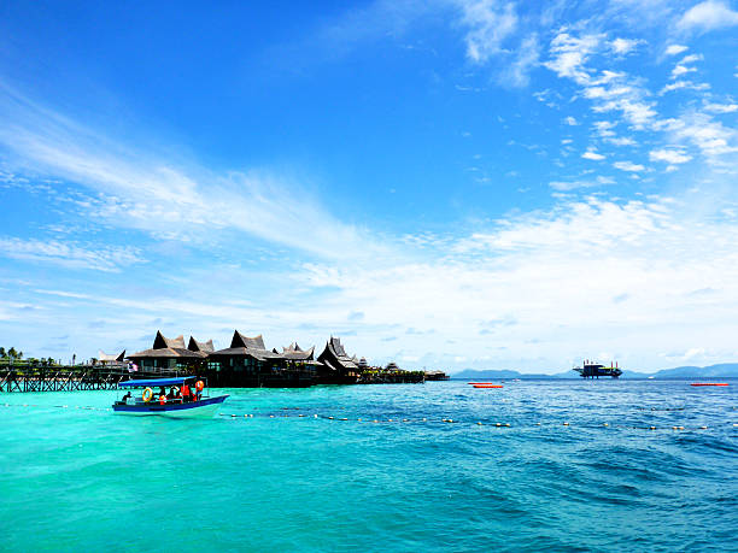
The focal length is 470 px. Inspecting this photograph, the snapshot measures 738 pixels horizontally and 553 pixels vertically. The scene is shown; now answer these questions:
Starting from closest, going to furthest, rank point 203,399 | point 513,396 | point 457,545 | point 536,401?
point 457,545
point 203,399
point 536,401
point 513,396

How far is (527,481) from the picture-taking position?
18312mm

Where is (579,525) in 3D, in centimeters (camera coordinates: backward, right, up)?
(-1356, 611, -725)

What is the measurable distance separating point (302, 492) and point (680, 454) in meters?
19.5

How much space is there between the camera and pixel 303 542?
12.6 m

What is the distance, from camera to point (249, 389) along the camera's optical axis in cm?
7944

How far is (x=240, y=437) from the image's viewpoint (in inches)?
1128

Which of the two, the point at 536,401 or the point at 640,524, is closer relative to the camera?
the point at 640,524

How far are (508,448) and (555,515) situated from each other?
10694mm

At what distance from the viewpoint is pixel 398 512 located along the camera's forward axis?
584 inches

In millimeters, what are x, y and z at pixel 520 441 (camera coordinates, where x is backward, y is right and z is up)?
(-27219, 8818, -9626)

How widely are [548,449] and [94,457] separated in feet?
75.3

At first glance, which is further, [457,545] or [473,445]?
[473,445]

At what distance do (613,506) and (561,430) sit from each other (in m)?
17.1

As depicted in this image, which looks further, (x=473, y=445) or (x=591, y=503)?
(x=473, y=445)

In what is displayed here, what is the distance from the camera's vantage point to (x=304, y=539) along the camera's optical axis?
12.9 meters

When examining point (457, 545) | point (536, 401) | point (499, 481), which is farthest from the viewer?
point (536, 401)

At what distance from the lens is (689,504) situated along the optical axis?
15633 mm

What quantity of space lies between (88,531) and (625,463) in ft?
70.4

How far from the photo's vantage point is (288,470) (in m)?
20.5

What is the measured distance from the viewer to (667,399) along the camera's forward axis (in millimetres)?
64812

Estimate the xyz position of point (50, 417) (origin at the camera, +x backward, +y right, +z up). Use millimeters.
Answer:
(-40000, -27311, -12081)

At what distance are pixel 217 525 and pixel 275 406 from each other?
35.5 m
